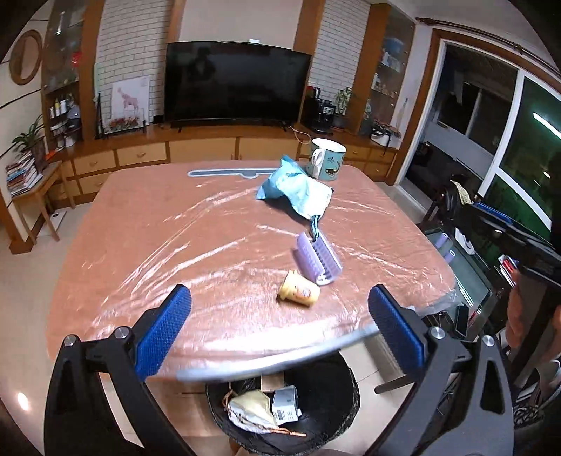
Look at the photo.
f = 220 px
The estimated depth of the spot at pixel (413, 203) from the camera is 2.335 m.
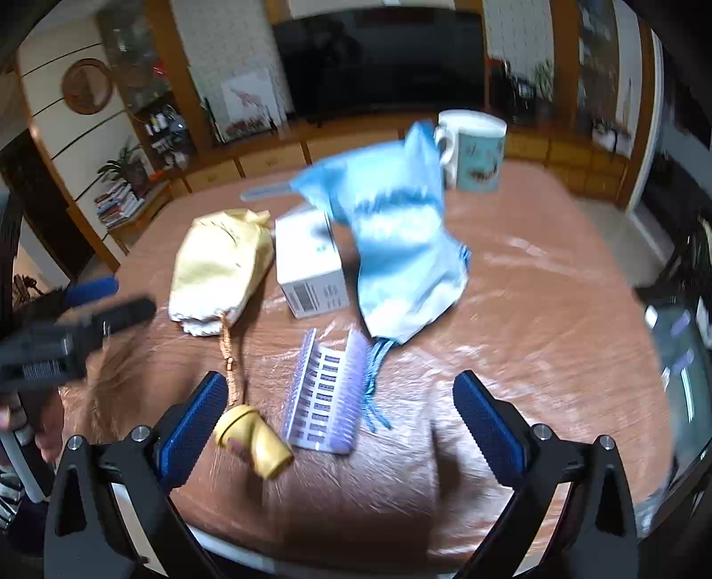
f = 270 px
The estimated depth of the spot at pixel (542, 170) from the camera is 0.313 m.
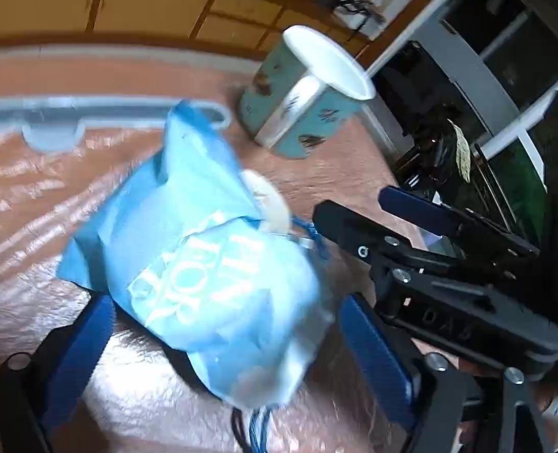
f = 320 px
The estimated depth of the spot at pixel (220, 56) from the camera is 1.684 m.
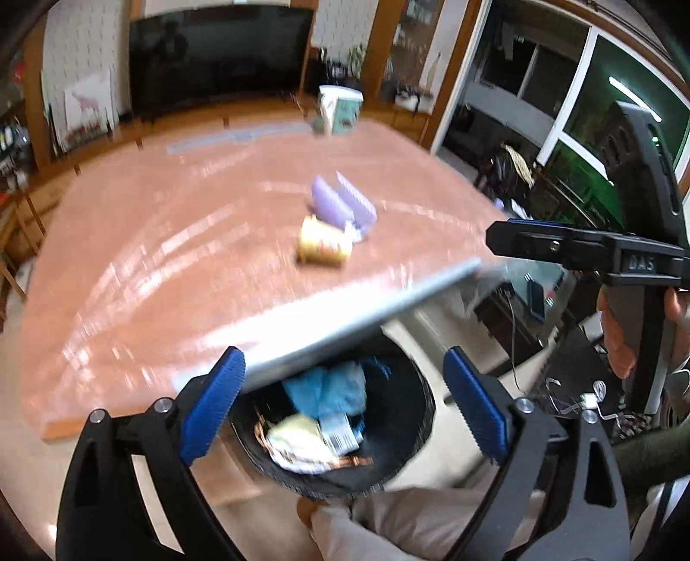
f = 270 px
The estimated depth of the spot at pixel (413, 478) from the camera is 0.741 m.
